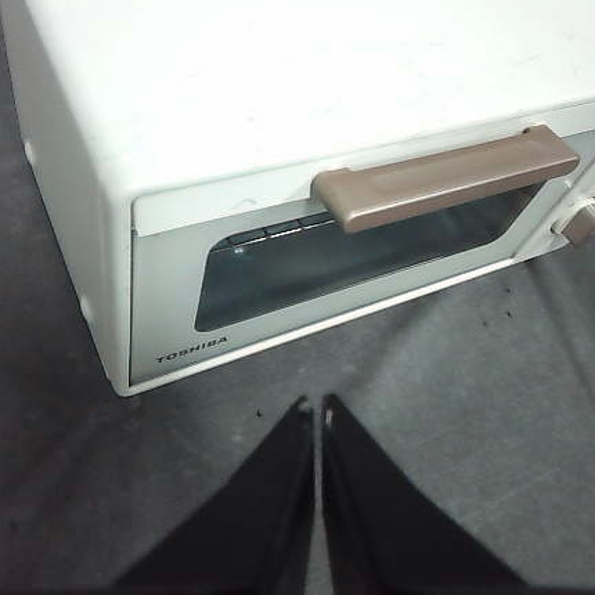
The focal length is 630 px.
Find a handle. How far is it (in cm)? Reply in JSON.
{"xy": [365, 199], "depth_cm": 25.4}
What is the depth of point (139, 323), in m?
0.298
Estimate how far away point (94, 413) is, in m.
0.377
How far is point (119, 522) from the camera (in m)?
0.345
